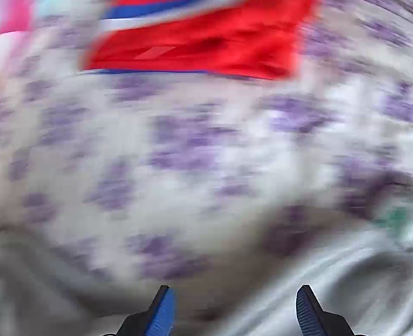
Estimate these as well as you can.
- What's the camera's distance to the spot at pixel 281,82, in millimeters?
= 242
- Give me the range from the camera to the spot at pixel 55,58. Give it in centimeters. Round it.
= 33
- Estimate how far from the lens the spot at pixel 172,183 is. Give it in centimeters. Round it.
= 23
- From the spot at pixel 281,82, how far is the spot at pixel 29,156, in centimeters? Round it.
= 31
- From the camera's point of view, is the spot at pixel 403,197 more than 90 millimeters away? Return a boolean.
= true
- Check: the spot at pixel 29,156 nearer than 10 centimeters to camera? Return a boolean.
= false
